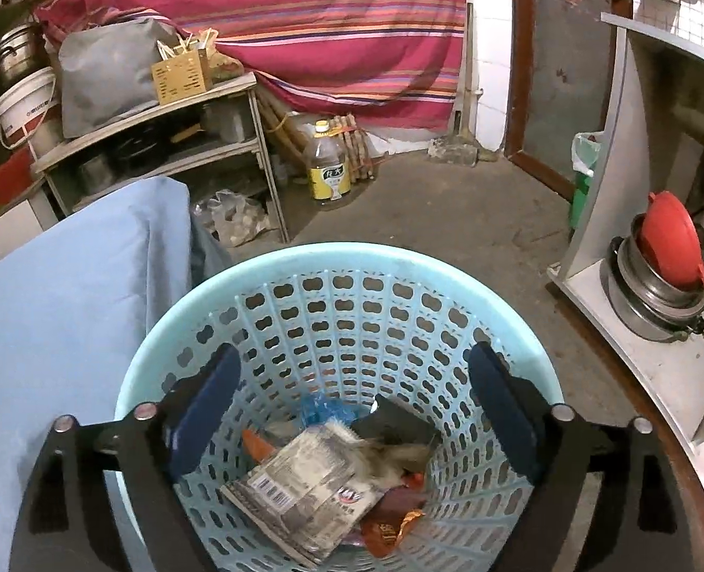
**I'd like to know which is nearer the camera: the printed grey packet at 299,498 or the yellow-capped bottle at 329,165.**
The printed grey packet, by the look of it.

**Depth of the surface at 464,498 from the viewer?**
That's 19.3 cm.

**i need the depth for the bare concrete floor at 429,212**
About 114.8 cm from the camera.

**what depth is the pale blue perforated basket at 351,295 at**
25.6 cm or so.

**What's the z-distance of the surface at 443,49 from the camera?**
That's 110.5 cm.

